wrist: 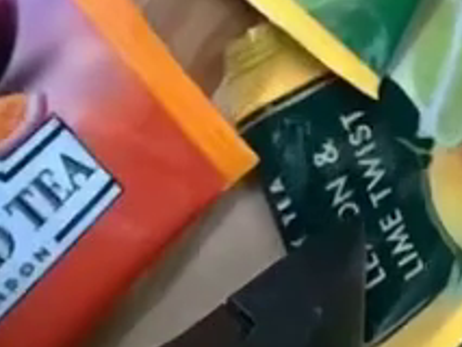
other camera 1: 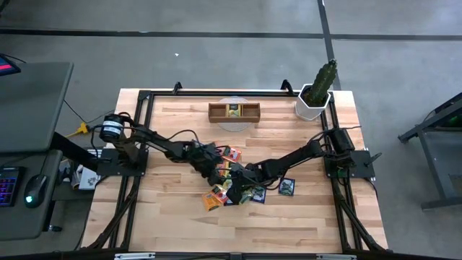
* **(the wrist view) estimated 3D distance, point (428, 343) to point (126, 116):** 63 millimeters.
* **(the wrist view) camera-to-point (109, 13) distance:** 87 millimeters.
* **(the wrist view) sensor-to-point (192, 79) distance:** 96 millimeters.
